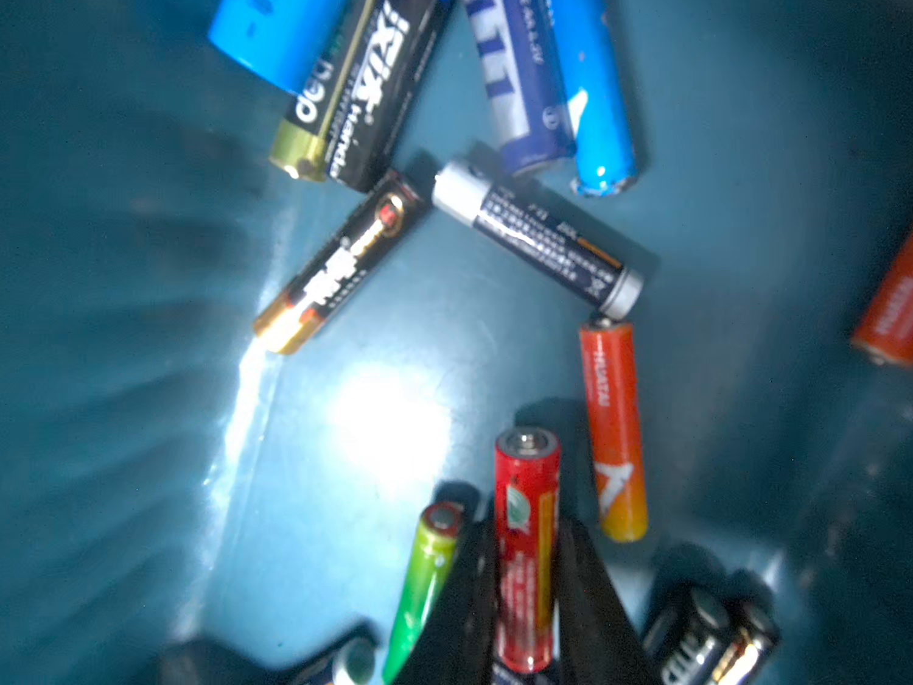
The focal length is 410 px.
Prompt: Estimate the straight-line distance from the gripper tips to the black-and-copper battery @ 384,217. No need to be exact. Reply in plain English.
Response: Estimated at 8 centimeters.

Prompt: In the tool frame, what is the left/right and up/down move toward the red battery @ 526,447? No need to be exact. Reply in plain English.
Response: I'd say 0 centimeters to the left and 3 centimeters up.

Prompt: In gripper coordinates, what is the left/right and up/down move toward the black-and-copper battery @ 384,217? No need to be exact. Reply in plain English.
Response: The in-plane displacement from the gripper axis to the black-and-copper battery @ 384,217 amounts to 3 centimeters to the left and 7 centimeters up.

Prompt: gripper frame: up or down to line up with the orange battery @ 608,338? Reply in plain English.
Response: In the gripper's own frame, pointing straight at the orange battery @ 608,338 requires the gripper to move up.

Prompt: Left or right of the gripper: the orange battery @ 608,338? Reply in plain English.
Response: That's right.

